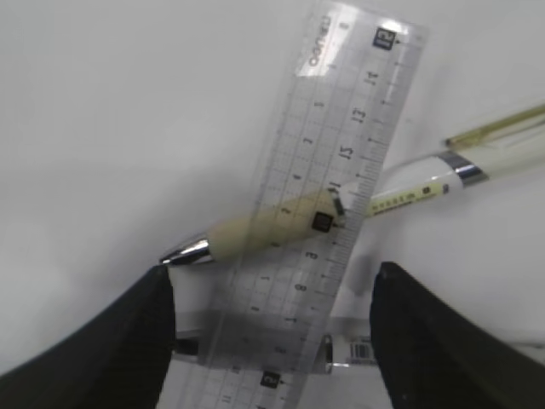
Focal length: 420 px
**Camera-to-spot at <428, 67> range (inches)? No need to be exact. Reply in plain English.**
That's 5 inches.

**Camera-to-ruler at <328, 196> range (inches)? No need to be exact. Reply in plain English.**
That's 4 inches.

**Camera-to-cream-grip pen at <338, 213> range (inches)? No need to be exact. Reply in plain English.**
That's 4 inches.

